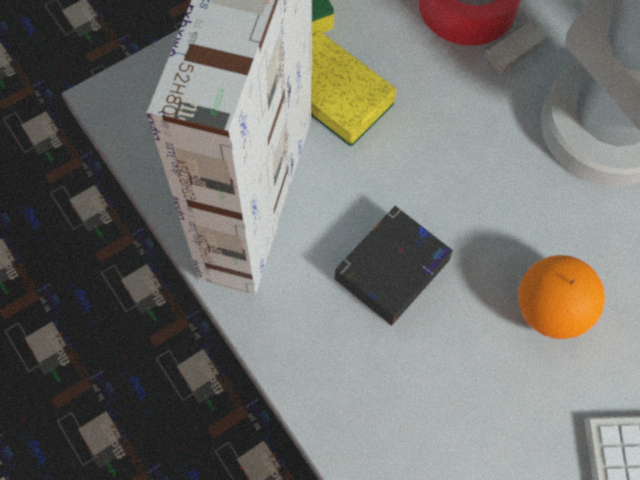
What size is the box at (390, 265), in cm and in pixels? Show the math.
Actual size ≈ 9.5 cm
Edge pixels: (360, 300), (424, 228)
Size in pixels = √((424 − 360)² + (300 − 228)²) = 96 px
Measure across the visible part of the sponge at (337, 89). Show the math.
Actual size ≈ 7.7 cm
Edge pixels: (315, 119), (359, 61)
Size in pixels = √((359 − 315)² + (119 − 61)²) = 73 px
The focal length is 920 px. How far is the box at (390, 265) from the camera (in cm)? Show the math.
Distance from the camera = focal length × actual size ÷ size in pixels = 920 × 9.5 ÷ 96 = 91.0 cm
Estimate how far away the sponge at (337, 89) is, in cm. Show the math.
Distance from the camera = focal length × actual size ÷ size in pixels = 920 × 7.7 ÷ 73 = 97.0 cm
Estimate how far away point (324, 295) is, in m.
0.902
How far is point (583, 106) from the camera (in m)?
0.923
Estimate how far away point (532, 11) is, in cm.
103.5
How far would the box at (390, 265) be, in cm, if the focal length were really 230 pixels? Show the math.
Distance from the camera = focal length × actual size ÷ size in pixels = 230 × 9.5 ÷ 96 = 22.8 cm
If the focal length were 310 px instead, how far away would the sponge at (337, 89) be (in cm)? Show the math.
Distance from the camera = focal length × actual size ÷ size in pixels = 310 × 7.7 ÷ 73 = 32.7 cm
